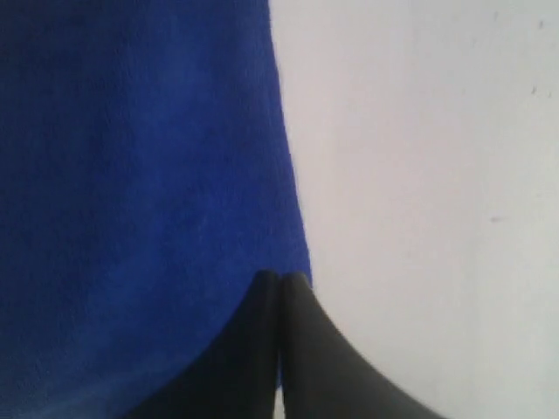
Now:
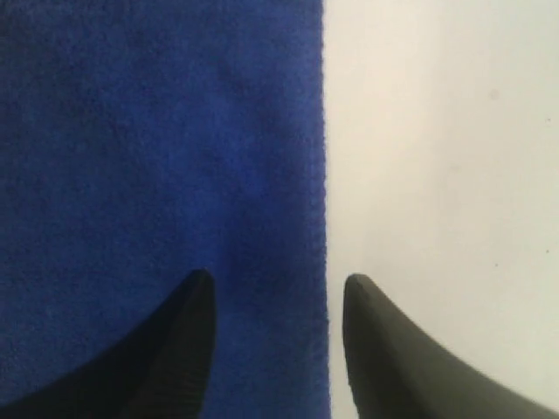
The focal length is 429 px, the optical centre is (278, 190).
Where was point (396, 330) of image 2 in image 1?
on the gripper
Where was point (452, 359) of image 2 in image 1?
on the gripper
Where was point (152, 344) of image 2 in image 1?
on the gripper
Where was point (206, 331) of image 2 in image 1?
on the gripper
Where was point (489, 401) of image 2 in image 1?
on the gripper
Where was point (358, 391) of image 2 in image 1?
on the gripper
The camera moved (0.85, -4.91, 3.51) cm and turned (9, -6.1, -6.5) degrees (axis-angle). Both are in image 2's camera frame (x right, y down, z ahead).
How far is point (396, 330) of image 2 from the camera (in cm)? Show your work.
Match in image 1: it moves with the camera, so can't triangulate
Depth by eye ~ 8.6 cm
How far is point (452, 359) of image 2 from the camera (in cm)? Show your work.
Match in image 1: it moves with the camera, so can't triangulate
Depth by eye ~ 7.7 cm
